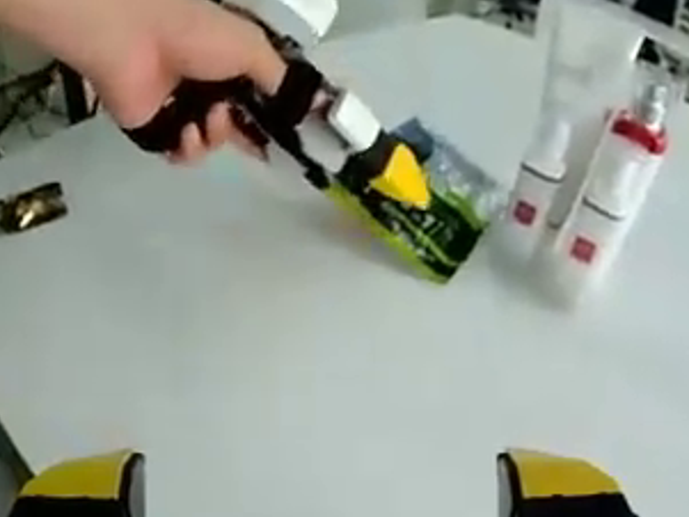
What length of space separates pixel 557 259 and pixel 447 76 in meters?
0.434

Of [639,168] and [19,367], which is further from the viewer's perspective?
[639,168]

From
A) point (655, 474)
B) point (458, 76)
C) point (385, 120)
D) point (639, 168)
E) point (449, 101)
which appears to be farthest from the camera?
point (458, 76)

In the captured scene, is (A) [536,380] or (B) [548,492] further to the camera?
(A) [536,380]

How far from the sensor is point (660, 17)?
9.847 ft

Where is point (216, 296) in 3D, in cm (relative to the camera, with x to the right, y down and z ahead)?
(-7.7, 2.3, 28.5)

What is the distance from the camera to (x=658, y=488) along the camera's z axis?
0.203m

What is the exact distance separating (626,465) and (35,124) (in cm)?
239.1

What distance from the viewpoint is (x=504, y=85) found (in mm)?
648

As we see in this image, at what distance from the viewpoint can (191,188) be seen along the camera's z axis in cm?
36.9

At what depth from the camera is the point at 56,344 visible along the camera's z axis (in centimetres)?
24.0

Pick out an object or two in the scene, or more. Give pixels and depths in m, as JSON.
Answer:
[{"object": "red cap", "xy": [639, 133], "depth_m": 0.243}, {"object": "dark packet", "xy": [30, 204], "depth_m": 0.331}, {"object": "sachet", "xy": [440, 236], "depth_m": 0.329}, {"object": "tall white tube", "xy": [539, 184], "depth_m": 0.281}]

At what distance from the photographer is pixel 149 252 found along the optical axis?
308mm

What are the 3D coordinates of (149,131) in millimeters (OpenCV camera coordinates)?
(-104, -68, 239)

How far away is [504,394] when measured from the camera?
25.0 cm

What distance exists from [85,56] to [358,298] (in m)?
0.204

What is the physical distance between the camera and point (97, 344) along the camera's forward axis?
0.805 ft

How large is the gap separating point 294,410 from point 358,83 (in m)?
0.456
